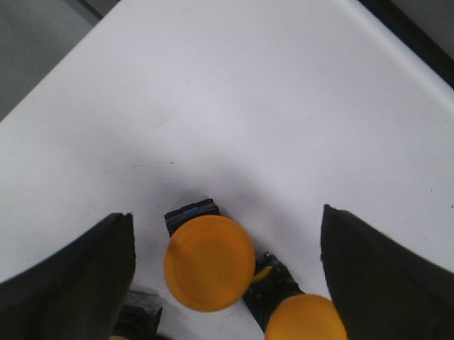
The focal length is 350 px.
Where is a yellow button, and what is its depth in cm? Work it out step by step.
Pixel: (210, 255)
Edge pixels: (209, 215), (209, 311)
Size in the image = 311 - 215 = 96 px
True size ≈ 3.9 cm
Distance from the camera = focal length · true size / size in the image = 350 · 3.9 / 96 = 14.2 cm
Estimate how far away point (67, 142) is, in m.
0.21
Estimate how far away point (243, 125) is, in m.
0.23
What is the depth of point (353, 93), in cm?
24.3
